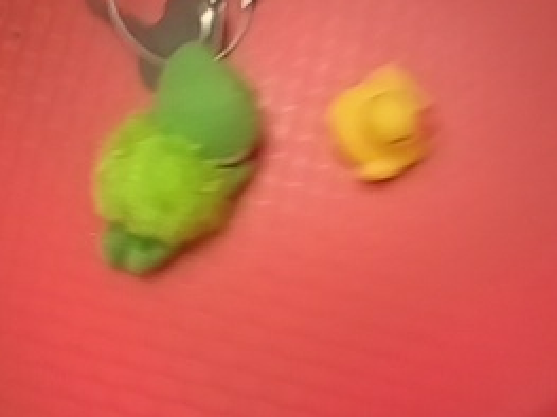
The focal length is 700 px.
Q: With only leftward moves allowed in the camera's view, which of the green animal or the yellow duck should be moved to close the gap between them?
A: the yellow duck
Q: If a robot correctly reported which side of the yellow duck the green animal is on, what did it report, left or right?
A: left
